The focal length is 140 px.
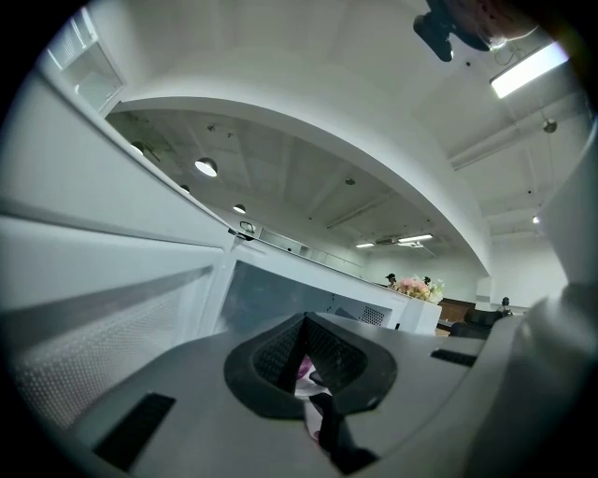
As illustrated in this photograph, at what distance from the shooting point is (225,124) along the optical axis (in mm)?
2399

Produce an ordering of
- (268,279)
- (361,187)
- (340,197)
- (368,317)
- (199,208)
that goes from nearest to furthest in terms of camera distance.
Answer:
(199,208) → (368,317) → (268,279) → (361,187) → (340,197)

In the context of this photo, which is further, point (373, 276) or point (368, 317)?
point (373, 276)

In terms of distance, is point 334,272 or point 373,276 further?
point 373,276

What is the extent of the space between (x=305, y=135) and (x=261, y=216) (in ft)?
15.077

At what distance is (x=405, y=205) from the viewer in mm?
3011

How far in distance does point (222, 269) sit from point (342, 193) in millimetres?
3932

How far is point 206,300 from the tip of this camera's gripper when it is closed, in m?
0.106

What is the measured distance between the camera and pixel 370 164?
124.1 centimetres

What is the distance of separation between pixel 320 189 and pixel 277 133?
6.243ft

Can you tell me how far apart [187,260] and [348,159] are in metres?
1.586

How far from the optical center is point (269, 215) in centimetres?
552.8

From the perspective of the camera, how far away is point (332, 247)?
19.256 feet

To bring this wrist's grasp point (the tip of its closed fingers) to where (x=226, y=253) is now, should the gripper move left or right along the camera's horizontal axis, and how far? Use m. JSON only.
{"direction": "left", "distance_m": 0.088}

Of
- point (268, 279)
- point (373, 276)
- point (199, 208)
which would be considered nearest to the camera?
point (199, 208)

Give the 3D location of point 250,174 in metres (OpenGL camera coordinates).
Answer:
(-1.600, 2.156, -4.110)

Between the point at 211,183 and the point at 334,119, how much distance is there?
17.453ft

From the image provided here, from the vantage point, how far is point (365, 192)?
10.693 feet

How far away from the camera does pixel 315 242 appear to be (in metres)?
5.783

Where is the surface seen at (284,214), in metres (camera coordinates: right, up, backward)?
(-0.672, 1.107, -5.596)

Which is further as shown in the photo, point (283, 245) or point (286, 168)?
point (283, 245)

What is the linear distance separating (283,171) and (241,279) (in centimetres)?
382.0

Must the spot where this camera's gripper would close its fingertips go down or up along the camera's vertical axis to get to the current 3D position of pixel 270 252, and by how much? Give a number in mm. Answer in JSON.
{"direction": "up", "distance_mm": 39}

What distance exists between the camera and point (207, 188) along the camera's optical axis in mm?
4795

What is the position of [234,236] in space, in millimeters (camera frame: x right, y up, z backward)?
(-76, 6, -154)

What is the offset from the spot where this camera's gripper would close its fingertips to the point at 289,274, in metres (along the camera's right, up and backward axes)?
(-0.024, 0.011, -0.074)

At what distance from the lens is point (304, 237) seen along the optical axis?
5.728m
